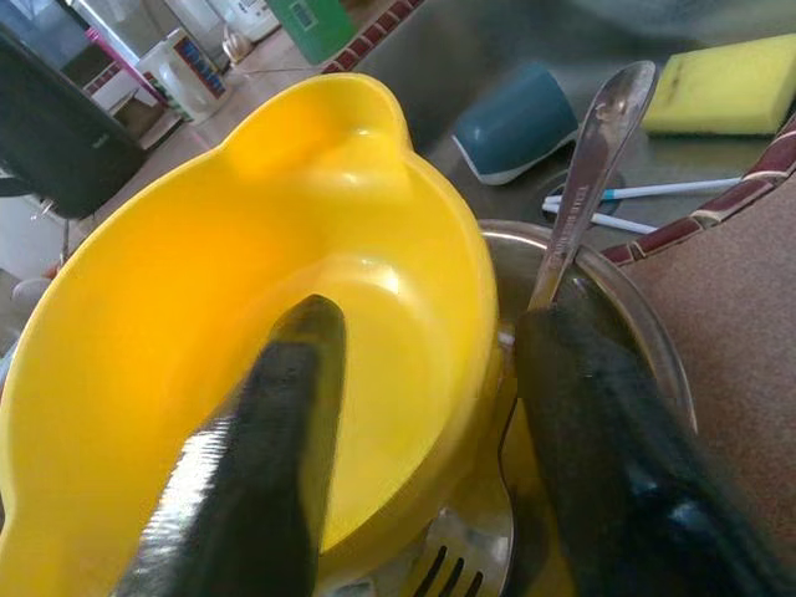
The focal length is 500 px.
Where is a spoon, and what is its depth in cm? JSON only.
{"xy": [597, 161], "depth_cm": 14.8}
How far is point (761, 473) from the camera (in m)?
0.103
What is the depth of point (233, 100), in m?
0.637
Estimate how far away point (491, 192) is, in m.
0.477
